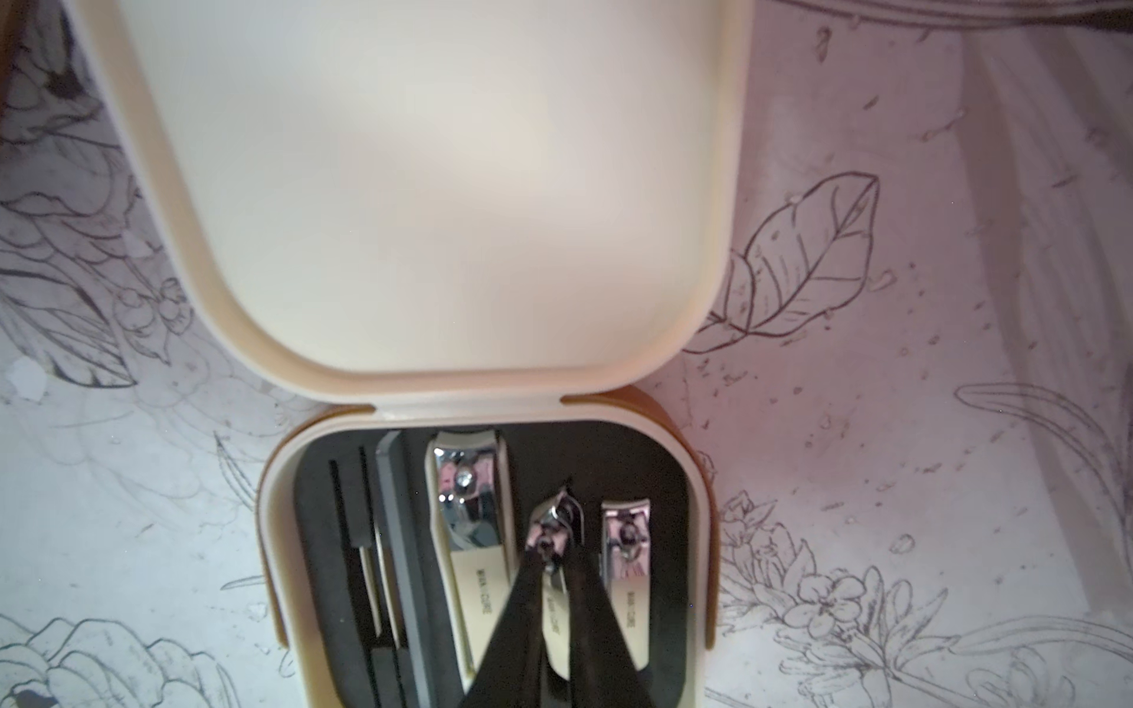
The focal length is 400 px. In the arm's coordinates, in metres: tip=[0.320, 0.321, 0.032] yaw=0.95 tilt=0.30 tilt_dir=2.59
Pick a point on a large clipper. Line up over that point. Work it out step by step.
Large clipper: at (473, 508)
Where the gripper would land: (560, 572)
Offset right in the picture ≈ -0.020 m
Offset up in the picture ≈ 0.016 m
Picture right, in the arm's axes = (cos(yaw), sin(yaw)) = (cos(0.95), sin(0.95)) = (0.582, 0.813)
Picture up, in the arm's axes = (-sin(yaw), cos(yaw)) = (-0.813, 0.582)
Move = offset right · picture right + offset up · picture up = -0.020 · (0.582, 0.813) + 0.016 · (-0.813, 0.582) = (-0.025, -0.007) m
Target = tip + move = (0.320, 0.321) + (-0.025, -0.007) = (0.295, 0.314) m
Distance to move = √((-0.025)² + (-0.007)²) = 0.026 m
Lined up before moving (within 0.02 m)? 0.026 ≥ 0.02, so no
